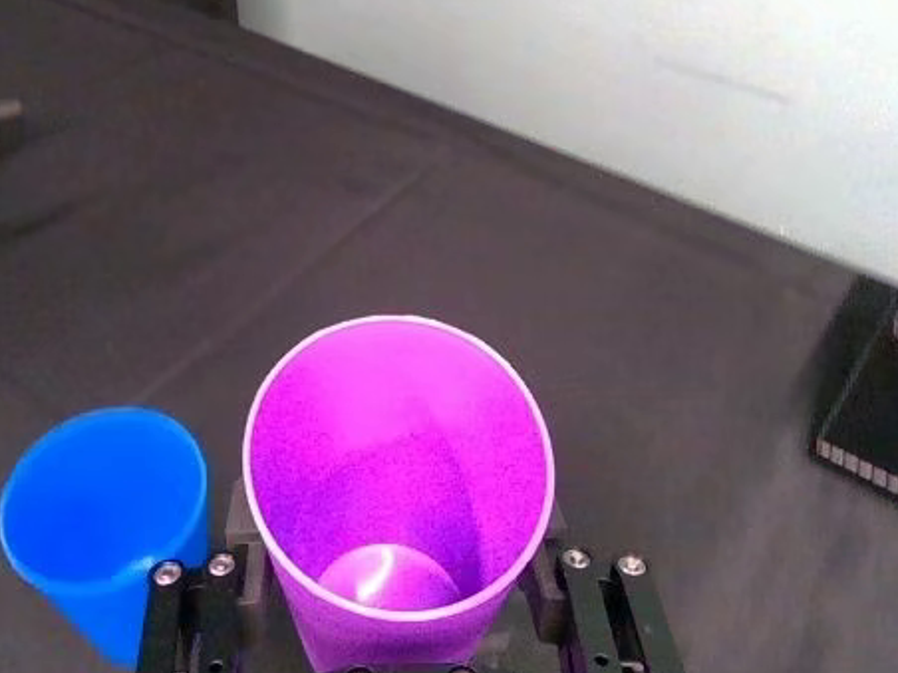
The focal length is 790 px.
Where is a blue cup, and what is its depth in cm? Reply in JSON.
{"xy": [102, 501], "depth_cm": 28.6}
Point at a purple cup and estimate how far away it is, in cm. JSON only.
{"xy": [398, 455], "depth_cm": 18.7}
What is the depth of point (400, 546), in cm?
20.8
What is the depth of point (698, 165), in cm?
75.3
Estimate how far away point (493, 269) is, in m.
0.442
